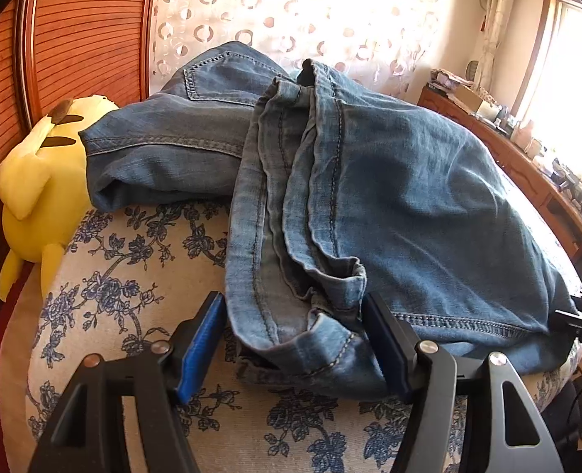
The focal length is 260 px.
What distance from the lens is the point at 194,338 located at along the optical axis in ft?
0.26

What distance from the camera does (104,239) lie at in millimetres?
139

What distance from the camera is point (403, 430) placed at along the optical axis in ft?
0.31

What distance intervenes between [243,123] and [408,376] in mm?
180

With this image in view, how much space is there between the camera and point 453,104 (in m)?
1.49

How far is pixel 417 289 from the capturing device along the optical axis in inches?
4.86

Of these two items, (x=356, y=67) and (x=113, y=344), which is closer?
(x=113, y=344)

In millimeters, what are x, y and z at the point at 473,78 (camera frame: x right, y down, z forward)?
(1591, -1365, 1463)

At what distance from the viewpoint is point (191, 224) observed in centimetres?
16.4

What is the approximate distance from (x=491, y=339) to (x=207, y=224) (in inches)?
7.92

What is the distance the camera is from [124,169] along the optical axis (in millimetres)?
123

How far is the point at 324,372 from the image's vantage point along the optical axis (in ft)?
0.27

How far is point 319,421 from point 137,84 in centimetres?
124.1

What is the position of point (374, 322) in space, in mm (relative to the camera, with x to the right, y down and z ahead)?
(32, 33, 91)

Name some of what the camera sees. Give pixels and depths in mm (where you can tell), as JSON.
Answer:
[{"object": "wooden panel", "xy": [81, 37]}, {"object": "bed", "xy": [139, 253], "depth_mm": 139}]

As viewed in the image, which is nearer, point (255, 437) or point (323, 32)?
point (255, 437)

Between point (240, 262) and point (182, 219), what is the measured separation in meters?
0.08

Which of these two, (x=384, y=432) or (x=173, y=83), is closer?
(x=384, y=432)
